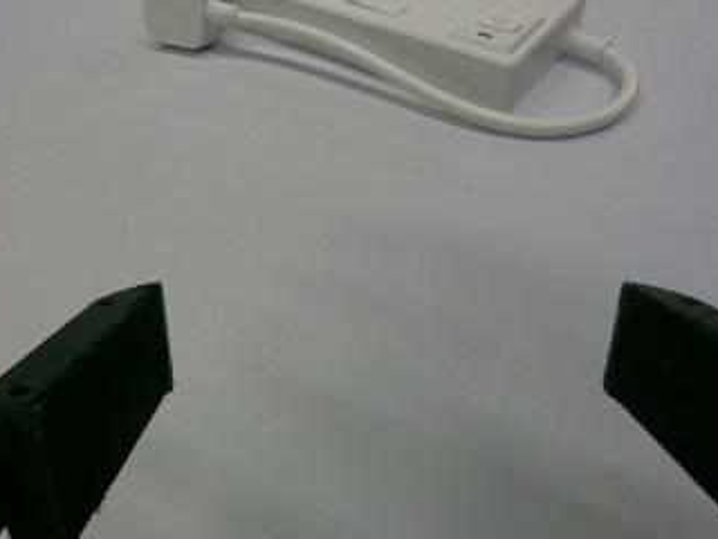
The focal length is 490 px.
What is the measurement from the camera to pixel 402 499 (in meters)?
0.115

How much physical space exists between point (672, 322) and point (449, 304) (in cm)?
7.3

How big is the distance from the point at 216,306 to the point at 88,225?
65 millimetres

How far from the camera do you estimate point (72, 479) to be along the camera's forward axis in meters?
0.062

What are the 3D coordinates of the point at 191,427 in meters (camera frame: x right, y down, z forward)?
(-0.044, 0.041, 0.126)

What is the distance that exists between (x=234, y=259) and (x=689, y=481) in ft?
0.457

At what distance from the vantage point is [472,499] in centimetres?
11.5

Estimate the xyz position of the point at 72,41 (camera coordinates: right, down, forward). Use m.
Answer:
(-0.161, -0.128, 0.266)

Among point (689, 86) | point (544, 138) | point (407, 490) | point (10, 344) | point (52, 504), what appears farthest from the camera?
point (689, 86)

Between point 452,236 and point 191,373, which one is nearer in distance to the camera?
point 191,373

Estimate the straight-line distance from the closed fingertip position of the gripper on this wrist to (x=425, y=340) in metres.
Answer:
0.036

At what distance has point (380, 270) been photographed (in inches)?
6.27

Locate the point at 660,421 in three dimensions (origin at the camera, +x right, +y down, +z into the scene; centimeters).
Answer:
(5.2, 2.6, 8.5)

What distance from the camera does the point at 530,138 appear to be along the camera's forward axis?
201mm

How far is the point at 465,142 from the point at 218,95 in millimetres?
116

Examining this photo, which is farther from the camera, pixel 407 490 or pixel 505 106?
pixel 505 106

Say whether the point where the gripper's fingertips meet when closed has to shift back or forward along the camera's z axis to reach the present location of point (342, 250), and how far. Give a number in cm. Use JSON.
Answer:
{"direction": "forward", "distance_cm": 5.2}

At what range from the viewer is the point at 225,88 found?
0.230 m

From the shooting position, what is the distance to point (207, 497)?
0.115 meters

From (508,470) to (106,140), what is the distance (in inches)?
7.83

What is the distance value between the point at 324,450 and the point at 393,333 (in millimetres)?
39

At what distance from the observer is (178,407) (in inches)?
5.11

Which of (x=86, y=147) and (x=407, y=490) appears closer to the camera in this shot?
(x=407, y=490)

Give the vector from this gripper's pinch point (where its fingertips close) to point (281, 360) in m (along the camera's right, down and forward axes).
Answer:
(-0.027, 0.019, 0.026)

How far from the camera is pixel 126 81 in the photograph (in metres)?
0.237

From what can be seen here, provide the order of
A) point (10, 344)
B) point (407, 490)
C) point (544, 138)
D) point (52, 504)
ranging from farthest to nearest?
point (544, 138) → point (10, 344) → point (407, 490) → point (52, 504)

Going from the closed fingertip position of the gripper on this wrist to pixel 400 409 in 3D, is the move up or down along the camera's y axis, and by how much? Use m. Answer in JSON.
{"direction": "down", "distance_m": 0.031}
